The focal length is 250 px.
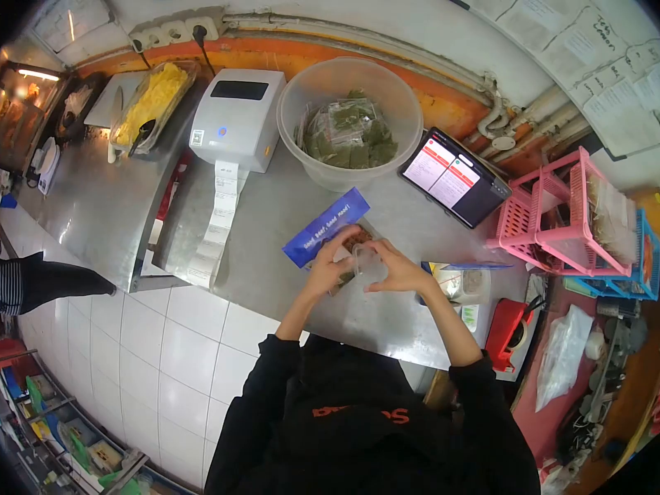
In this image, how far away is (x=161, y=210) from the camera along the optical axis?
753mm

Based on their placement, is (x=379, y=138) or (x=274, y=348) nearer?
(x=274, y=348)

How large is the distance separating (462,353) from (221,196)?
2.013 feet

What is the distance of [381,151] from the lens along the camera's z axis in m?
0.523

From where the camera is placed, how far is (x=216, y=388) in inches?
51.76

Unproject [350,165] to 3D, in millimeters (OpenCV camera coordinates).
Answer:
(42, -173, 511)

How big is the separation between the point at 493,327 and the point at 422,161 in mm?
496

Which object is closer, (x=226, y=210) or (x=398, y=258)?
(x=398, y=258)

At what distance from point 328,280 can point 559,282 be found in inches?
29.08

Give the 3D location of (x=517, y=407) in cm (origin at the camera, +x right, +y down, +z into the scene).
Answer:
(59.4, 50.8, 51.9)

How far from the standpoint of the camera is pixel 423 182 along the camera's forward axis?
0.591 m

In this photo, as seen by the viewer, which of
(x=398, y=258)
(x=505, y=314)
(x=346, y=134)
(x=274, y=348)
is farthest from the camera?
(x=505, y=314)

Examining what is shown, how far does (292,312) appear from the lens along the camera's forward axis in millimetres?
398

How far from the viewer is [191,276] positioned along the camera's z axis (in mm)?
529

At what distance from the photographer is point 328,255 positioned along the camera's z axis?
1.394 ft

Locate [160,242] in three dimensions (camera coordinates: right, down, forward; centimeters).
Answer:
(-46.7, -1.8, 58.6)

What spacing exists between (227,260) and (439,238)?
533mm

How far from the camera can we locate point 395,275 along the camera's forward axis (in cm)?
43.3

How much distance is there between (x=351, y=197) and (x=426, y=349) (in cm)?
42.6

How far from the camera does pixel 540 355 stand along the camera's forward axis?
0.536m

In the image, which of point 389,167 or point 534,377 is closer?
point 389,167

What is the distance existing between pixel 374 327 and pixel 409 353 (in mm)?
116

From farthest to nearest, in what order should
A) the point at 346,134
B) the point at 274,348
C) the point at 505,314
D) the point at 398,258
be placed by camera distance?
the point at 505,314
the point at 346,134
the point at 398,258
the point at 274,348
